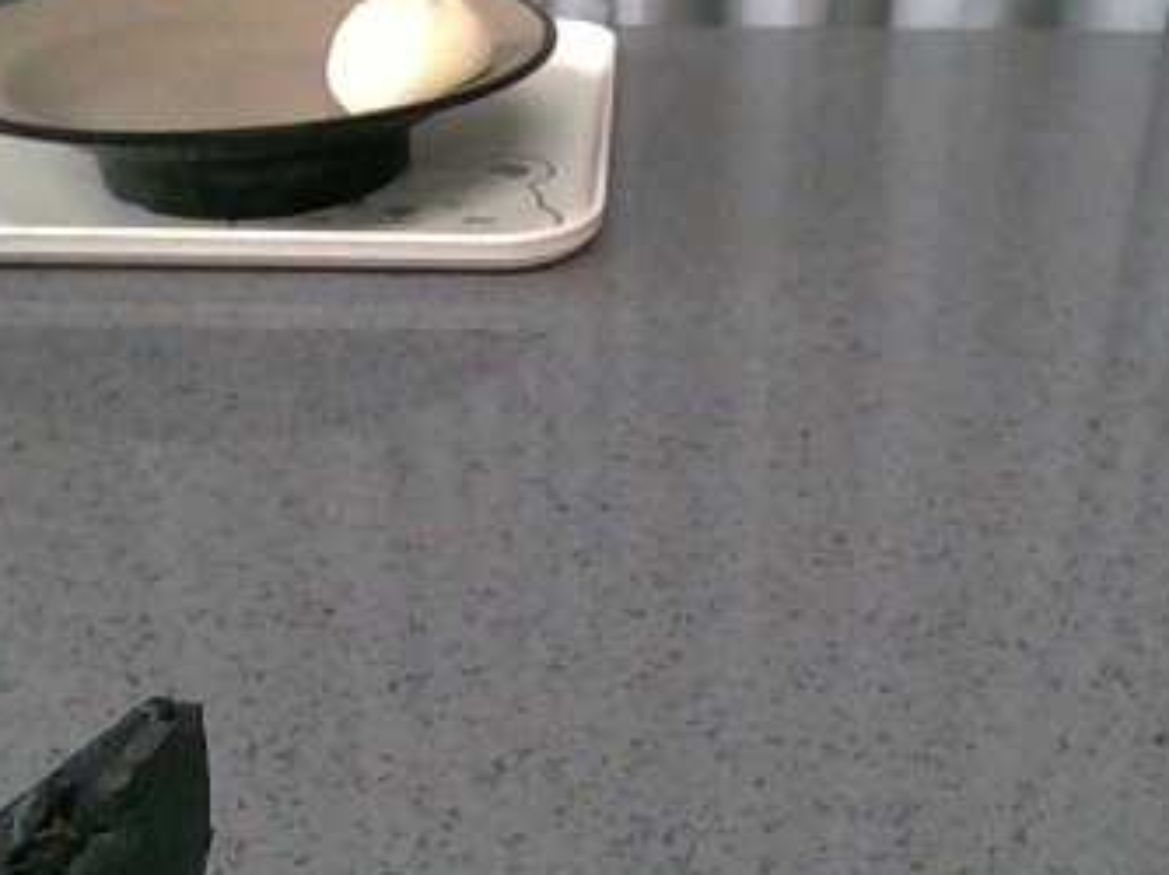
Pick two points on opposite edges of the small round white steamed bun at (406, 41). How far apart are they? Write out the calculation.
Real size ≈ 5.5 cm
Edge pixels: (326, 68), (479, 17)
Apparent size = √((479 − 326)² + (68 − 17)²) = 161 px
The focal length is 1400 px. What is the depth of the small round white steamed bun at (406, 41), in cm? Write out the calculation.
Distance from the camera = focal length × real size / apparent size = 1400 × 5.5 / 161 = 47.8 cm
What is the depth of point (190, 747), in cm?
9.8
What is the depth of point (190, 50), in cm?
57.0
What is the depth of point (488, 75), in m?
0.481
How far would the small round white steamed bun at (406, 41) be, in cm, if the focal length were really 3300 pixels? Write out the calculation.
Distance from the camera = focal length × real size / apparent size = 3300 × 5.5 / 161 = 112.7 cm
